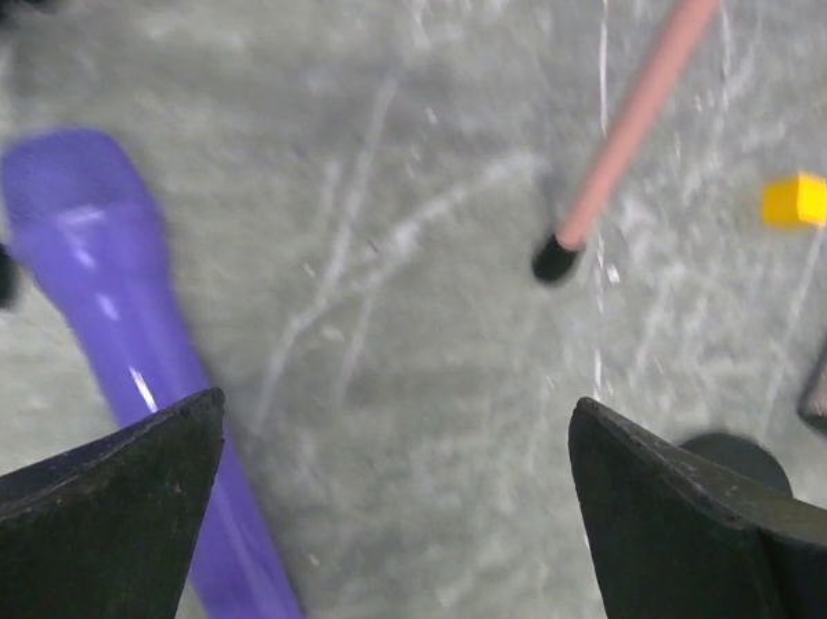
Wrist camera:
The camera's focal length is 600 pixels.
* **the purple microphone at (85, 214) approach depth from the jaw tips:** 2.7 inches
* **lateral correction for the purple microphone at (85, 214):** left
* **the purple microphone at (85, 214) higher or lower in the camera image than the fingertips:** higher
